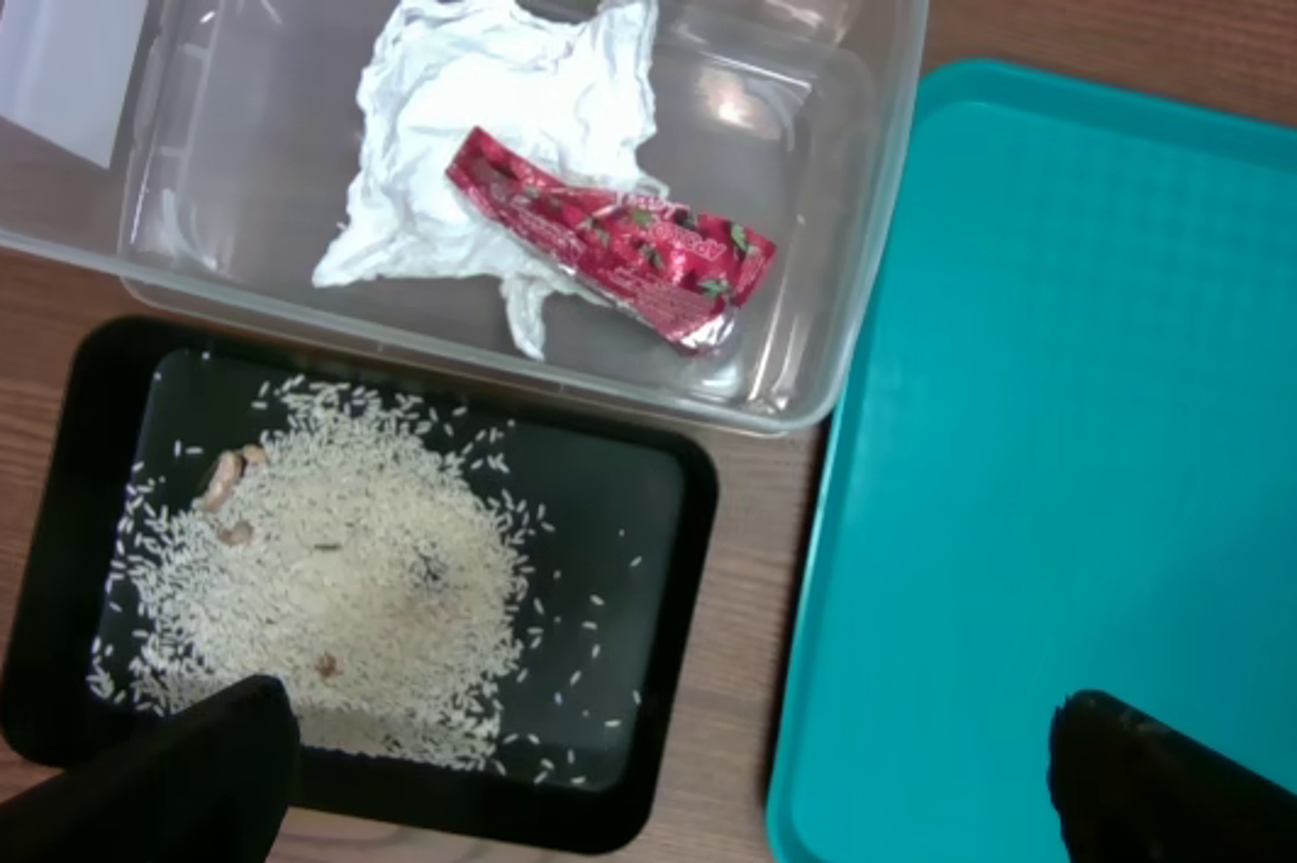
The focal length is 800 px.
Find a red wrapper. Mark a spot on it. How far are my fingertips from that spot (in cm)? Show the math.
Where the fingertips would meet: pixel (670, 722), depth ≈ 9.5 cm
Red wrapper: pixel (615, 232), depth ≈ 33.5 cm
Forward = object depth − fingertip depth = 33.5 − 9.5 = 24.0 cm
Right of the fingertips ≈ -2.6 cm
Down from the fingertips ≈ -12.2 cm
Total distance = √(forward² + right² + down²) = √(24.0² + (-2.6)² + (-12.2)²) = 27.0 cm
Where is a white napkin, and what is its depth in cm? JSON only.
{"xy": [483, 123], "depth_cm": 33.2}
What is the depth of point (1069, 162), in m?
0.395
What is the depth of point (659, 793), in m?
0.380
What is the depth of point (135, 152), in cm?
34.5
